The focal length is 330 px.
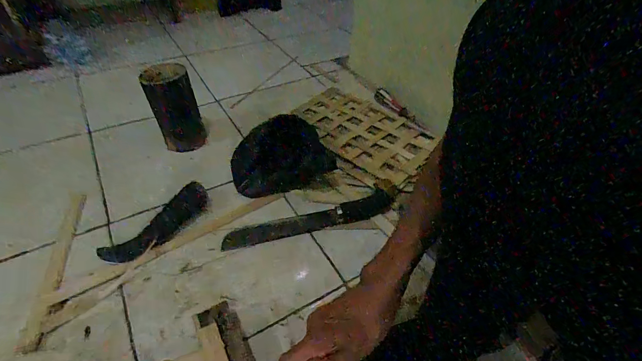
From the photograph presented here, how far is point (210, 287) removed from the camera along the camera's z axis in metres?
0.499

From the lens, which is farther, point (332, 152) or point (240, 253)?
point (332, 152)

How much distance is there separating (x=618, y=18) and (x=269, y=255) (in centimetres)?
50.1

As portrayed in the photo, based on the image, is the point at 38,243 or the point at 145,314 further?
the point at 38,243

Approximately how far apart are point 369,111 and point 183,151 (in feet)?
1.487

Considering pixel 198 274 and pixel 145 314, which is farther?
pixel 198 274

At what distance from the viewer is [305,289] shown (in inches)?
20.10

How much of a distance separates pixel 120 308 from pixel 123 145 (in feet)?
1.137

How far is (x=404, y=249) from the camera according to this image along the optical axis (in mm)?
451

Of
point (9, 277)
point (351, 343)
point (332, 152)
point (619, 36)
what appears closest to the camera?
point (619, 36)

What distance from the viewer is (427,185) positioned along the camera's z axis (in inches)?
16.09

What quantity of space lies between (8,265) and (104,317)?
0.619 feet

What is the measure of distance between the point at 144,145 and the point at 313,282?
17.66 inches

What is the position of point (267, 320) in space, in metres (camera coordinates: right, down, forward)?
(-0.076, 0.201, 0.474)

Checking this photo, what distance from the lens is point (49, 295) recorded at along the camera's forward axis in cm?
47.0

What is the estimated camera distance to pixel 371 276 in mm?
469

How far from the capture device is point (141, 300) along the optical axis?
18.65 inches

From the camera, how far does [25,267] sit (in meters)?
0.500

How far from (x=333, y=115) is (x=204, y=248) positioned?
446 millimetres

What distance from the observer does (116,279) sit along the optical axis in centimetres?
49.6

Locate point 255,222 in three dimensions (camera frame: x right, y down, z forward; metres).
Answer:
(-0.117, 0.075, 0.587)

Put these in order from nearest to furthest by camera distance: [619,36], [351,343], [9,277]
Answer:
[619,36]
[351,343]
[9,277]

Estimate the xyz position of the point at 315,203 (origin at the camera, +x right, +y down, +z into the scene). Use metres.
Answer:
(-0.011, 0.045, 0.635)
